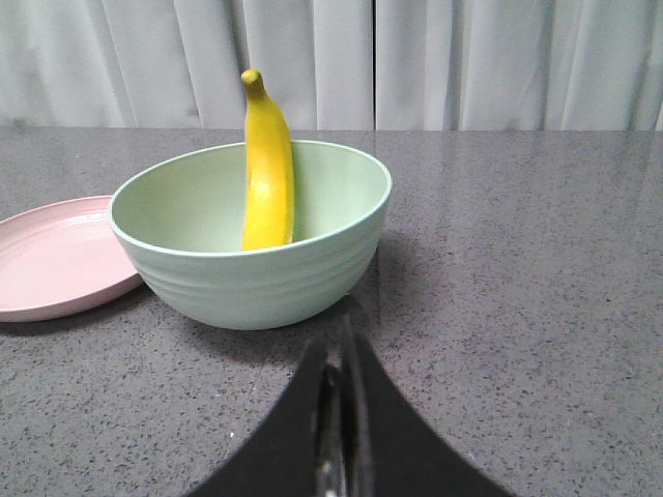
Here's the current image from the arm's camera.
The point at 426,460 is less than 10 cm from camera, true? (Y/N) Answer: Y
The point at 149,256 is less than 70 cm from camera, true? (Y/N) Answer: Y
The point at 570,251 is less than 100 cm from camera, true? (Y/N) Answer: Y
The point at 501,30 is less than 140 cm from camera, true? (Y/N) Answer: Y
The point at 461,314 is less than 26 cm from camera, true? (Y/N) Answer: N
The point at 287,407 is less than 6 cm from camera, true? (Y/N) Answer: N
